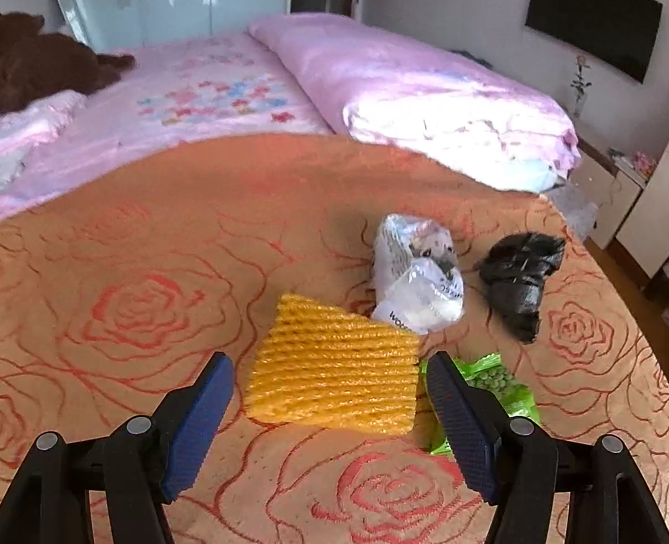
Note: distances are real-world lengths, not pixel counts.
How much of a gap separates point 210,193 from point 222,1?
3.404m

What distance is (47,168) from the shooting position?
54.1cm

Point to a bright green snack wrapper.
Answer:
[494,387]

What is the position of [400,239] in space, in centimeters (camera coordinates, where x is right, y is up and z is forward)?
(3.9, 1.9, 20.1)

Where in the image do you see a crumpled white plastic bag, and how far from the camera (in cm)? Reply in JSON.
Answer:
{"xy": [417, 276], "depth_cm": 17.3}

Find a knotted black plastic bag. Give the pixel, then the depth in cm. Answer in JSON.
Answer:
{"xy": [522, 276], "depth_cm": 18.9}

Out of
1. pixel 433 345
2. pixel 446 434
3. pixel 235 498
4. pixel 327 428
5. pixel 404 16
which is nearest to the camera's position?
pixel 446 434

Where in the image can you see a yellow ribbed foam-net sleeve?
(334, 376)

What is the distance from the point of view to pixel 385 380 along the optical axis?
0.500 ft

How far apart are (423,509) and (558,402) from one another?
0.360 ft

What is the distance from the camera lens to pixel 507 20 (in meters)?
1.676

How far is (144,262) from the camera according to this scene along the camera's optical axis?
0.206 m

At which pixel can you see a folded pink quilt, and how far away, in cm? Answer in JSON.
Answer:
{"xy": [417, 87], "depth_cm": 62.9}

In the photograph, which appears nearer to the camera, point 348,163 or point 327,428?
point 327,428

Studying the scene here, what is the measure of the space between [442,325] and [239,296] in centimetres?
11.9

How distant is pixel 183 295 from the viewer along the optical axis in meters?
0.192

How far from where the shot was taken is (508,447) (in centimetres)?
6.7

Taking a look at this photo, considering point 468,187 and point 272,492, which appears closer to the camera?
point 272,492

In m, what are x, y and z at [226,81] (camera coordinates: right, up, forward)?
(-0.329, 0.587, 0.898)

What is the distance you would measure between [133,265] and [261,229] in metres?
0.095

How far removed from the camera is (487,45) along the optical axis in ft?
6.395

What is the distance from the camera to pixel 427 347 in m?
0.188
